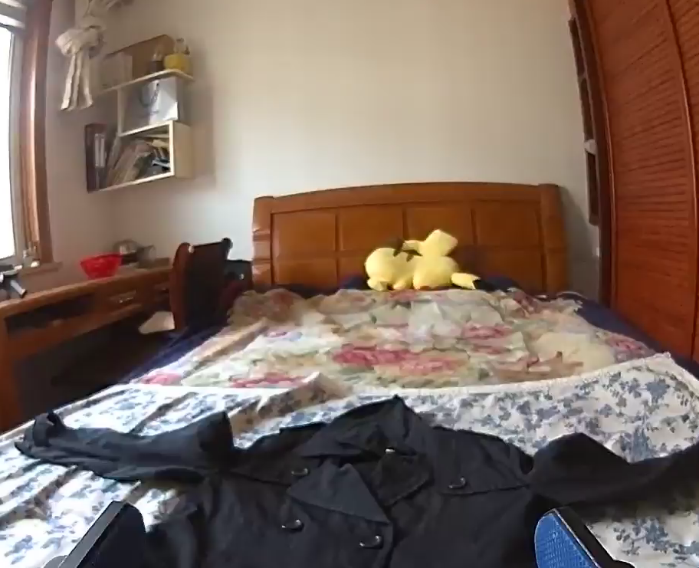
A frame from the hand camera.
Q: distance from camera to the surface at (605,201) in feet? Format: JSON
A: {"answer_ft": 5.4}
Q: Work out which of the surface at (513,251) and the bed seen at (698,538) is closer to the camera. Format: JSON
A: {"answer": "bed seen at (698,538)"}
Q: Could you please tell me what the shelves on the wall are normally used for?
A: They are normally used for storing and displaying items such as books.
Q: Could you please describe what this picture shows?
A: A dark coat is laid out on a bed with floral covers in a bedroom, with a yellow plush toy by the wooden headboard, a desk and wall shelves on the left, and gripper tips at the bottom edge.
